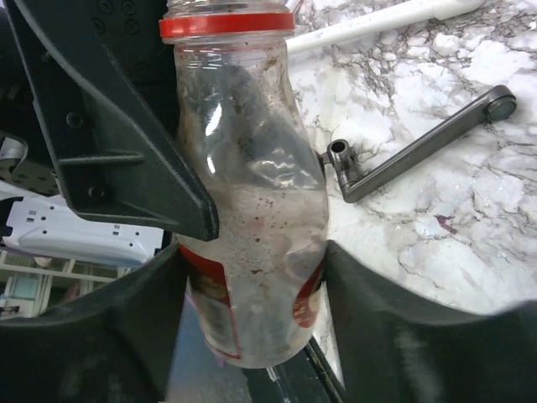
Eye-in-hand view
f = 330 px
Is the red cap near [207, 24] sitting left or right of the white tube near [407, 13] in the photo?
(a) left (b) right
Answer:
a
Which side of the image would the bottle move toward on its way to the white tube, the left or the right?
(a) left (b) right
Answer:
b
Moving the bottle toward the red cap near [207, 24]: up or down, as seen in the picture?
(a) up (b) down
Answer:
a
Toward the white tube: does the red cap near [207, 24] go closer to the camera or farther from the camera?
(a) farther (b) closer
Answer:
a
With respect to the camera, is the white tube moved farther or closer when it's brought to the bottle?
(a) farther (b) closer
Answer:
b
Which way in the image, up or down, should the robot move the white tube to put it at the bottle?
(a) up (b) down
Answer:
b
